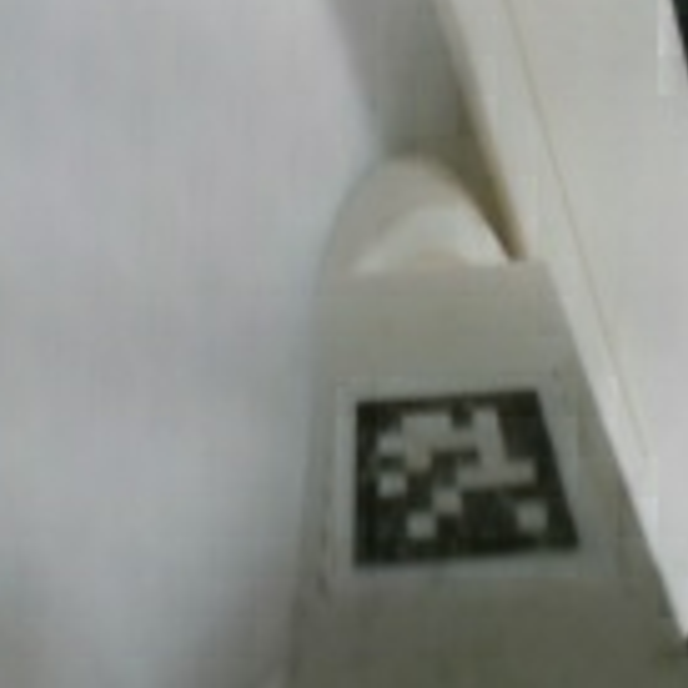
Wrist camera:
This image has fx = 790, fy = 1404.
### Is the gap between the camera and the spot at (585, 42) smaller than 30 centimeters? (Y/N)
Y.

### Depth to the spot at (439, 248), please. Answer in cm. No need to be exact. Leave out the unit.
12

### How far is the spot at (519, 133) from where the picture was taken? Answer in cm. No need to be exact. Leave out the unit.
12

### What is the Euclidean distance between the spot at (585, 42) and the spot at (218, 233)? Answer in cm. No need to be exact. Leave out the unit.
7

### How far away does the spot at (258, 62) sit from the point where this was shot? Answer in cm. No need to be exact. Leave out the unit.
14

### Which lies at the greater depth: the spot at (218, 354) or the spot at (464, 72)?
spot at (218, 354)

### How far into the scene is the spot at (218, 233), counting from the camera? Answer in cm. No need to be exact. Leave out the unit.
14

